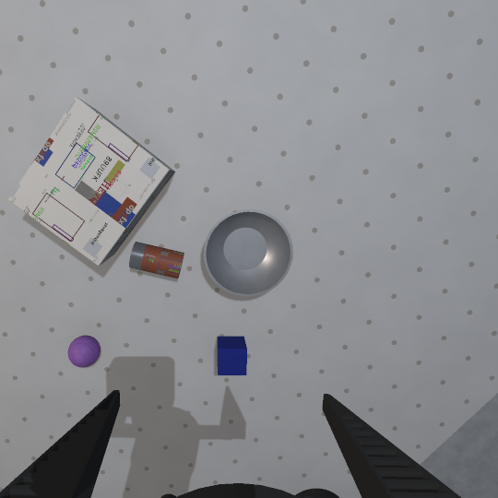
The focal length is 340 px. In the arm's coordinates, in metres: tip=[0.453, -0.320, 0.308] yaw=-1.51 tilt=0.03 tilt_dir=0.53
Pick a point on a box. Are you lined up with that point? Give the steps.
Box: at (90, 183)
Where the gripper would land: (212, 264)
Offset right in the image ≈ -0.129 m
Offset up in the image ≈ 0.094 m
Image right, in the arm's axes = (cos(yaw), sin(yaw)) = (cos(-1.51), sin(-1.51)) = (0.061, -0.998)
Image up, in the arm's axes = (-sin(yaw), cos(yaw)) = (0.998, 0.061)
Move = offset right * image right + offset up * image up = -0.129 * (0.061, -0.998) + 0.094 * (0.998, 0.061) = (0.086, 0.134) m
New position = tip + move = (0.453, -0.320) + (0.086, 0.134) = (0.539, -0.186) m
Length of the move = sqrt(0.086^2 + 0.134^2) = 0.159 m
Lined up (within 0.02 m)? 0.159 >= 0.02, so no
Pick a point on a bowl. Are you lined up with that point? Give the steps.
Bowl: at (248, 253)
Where the gripper would land: (212, 264)
Offset right in the image ≈ 0.046 m
Offset up in the image ≈ 0.011 m
Image right, in the arm's axes = (cos(yaw), sin(yaw)) = (cos(-1.51), sin(-1.51)) = (0.061, -0.998)
Image up, in the arm's axes = (-sin(yaw), cos(yaw)) = (0.998, 0.061)
Move = offset right * image right + offset up * image up = 0.046 * (0.061, -0.998) + 0.011 * (0.998, 0.061) = (0.014, -0.045) m
New position = tip + move = (0.453, -0.320) + (0.014, -0.045) = (0.467, -0.365) m
Length of the move = sqrt(0.014^2 + (-0.045)^2) = 0.047 m
Lined up (within 0.02 m)? 0.047 >= 0.02, so no
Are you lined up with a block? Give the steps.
Block: at (231, 355)
Where the gripper would land: (212, 264)
Offset right in the image ≈ 0.027 m
Offset up in the image ≈ -0.111 m
Image right, in the arm's axes = (cos(yaw), sin(yaw)) = (cos(-1.51), sin(-1.51)) = (0.061, -0.998)
Image up, in the arm's axes = (-sin(yaw), cos(yaw)) = (0.998, 0.061)
Move = offset right * image right + offset up * image up = 0.027 * (0.061, -0.998) + (-0.111) * (0.998, 0.061) = (-0.109, -0.034) m
New position = tip + move = (0.453, -0.320) + (-0.109, -0.034) = (0.344, -0.354) m
Length of the move = sqrt((-0.109)^2 + (-0.034)^2) = 0.114 m
Lined up (within 0.02 m)? 0.114 >= 0.02, so no
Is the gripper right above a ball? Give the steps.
Ball: at (84, 351)
Where the gripper would land: (212, 264)
Offset right in the image ≈ -0.155 m
Offset up in the image ≈ -0.111 m
Image right, in the arm's axes = (cos(yaw), sin(yaw)) = (cos(-1.51), sin(-1.51)) = (0.061, -0.998)
Image up, in the arm's axes = (-sin(yaw), cos(yaw)) = (0.998, 0.061)
Move = offset right * image right + offset up * image up = -0.155 * (0.061, -0.998) + (-0.111) * (0.998, 0.061) = (-0.120, 0.148) m
New position = tip + move = (0.453, -0.320) + (-0.120, 0.148) = (0.333, -0.172) m
Length of the move = sqrt((-0.120)^2 + 0.148^2) = 0.191 m
Lined up (within 0.02 m)? 0.191 >= 0.02, so no
